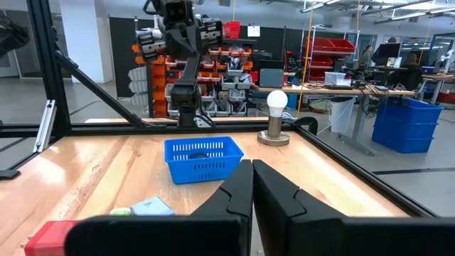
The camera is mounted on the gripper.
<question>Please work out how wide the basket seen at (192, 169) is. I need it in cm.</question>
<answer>14.3 centimeters</answer>
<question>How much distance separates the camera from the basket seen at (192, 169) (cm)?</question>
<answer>44.2 centimeters</answer>
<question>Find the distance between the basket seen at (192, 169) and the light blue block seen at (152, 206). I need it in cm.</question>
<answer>11.5 centimeters</answer>
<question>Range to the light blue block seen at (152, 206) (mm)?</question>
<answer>342 millimeters</answer>
